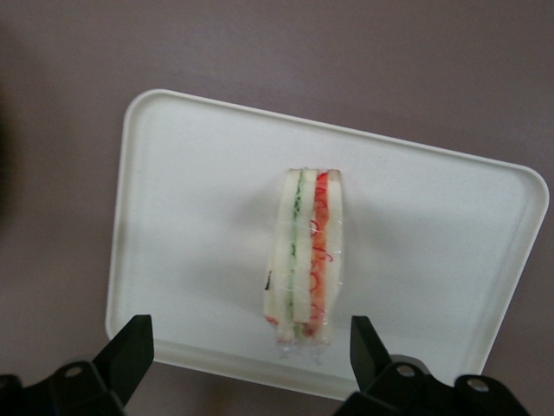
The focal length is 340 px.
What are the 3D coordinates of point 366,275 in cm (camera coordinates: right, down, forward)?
(8.3, 6.0, 32.0)

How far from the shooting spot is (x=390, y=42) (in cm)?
27.6

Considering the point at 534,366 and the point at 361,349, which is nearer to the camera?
the point at 361,349

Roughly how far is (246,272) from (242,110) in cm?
15.1

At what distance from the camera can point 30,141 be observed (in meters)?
0.311

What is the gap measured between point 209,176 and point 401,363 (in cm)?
24.0

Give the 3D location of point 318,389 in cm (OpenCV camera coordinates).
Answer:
(4.1, 18.5, 35.0)

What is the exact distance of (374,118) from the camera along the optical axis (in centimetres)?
29.0

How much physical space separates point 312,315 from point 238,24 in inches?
9.59

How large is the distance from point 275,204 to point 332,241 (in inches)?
2.90

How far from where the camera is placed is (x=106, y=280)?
33.8 cm

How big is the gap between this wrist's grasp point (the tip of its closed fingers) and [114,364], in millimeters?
66

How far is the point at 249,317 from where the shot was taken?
33.7cm

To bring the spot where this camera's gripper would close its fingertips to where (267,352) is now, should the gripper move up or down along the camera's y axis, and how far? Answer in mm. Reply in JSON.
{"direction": "down", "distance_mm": 91}

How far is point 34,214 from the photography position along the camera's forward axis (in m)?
0.327

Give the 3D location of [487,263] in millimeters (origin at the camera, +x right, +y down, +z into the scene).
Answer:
(194, 48, 311)

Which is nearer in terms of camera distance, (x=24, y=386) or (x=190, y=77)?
(x=190, y=77)

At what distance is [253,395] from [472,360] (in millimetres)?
228

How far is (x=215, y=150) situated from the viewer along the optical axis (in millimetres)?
302

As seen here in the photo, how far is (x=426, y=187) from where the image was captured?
0.299m

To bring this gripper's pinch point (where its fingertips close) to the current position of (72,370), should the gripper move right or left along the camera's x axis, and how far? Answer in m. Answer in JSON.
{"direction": "left", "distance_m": 0.053}

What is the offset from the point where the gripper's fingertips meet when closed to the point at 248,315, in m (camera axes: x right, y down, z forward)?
(-0.018, 0.050, 0.173)

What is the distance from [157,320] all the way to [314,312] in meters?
0.180

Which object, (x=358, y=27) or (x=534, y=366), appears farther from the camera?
(x=534, y=366)

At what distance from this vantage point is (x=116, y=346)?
0.394 feet

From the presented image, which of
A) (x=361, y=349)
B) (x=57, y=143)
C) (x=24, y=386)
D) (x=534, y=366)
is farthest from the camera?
(x=24, y=386)

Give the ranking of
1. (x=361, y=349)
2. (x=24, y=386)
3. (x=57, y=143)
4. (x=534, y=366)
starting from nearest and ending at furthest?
1. (x=361, y=349)
2. (x=57, y=143)
3. (x=534, y=366)
4. (x=24, y=386)
